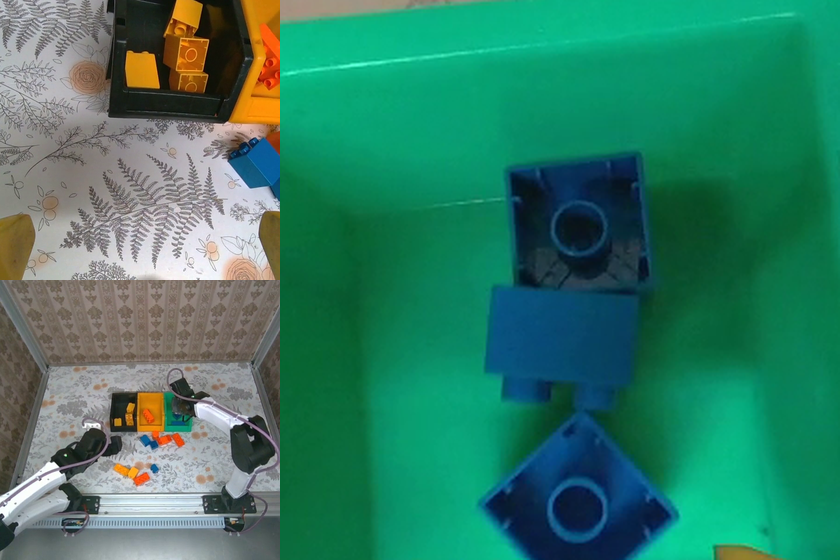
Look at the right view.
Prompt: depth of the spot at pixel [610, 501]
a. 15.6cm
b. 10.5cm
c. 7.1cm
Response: a.

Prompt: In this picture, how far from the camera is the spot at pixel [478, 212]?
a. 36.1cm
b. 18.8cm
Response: b.

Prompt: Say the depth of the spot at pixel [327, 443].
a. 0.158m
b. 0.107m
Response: a.

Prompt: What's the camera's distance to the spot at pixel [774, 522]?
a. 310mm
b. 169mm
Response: b.

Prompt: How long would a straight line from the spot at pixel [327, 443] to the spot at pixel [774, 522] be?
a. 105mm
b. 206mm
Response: a.

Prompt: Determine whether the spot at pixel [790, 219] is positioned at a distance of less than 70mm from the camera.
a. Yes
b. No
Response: b.

